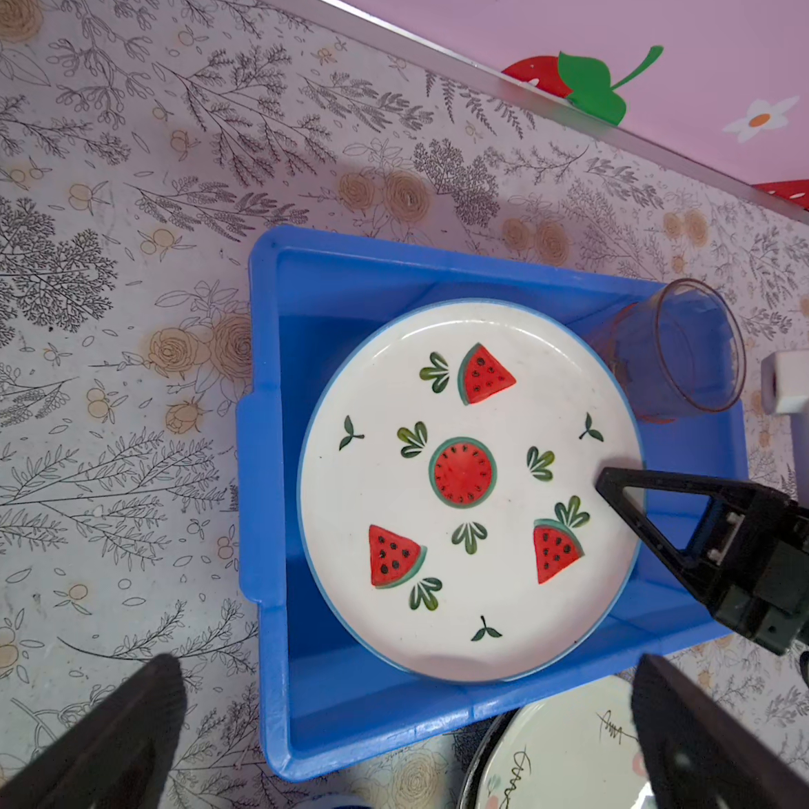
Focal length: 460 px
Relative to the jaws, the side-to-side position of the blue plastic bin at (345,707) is 3.3 centimeters left.
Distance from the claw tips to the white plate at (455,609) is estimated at 19.1 centimeters.
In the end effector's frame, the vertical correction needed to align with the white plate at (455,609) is 13.1 centimeters down.
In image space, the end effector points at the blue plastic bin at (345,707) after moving down.
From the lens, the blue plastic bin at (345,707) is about 24.8 centimeters away.
